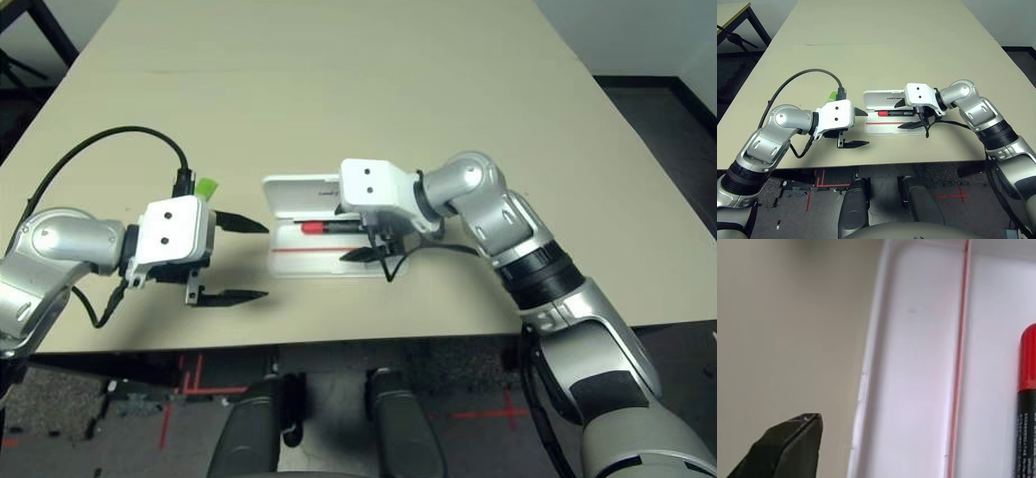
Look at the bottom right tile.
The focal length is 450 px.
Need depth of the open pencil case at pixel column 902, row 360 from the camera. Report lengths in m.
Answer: 0.193
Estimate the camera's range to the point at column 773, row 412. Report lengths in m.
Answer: 0.186
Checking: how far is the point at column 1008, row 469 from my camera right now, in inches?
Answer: 6.8
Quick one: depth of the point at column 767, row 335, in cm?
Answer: 19.9
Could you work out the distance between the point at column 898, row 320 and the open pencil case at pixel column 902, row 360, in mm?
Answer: 19
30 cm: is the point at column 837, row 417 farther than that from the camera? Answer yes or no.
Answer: no
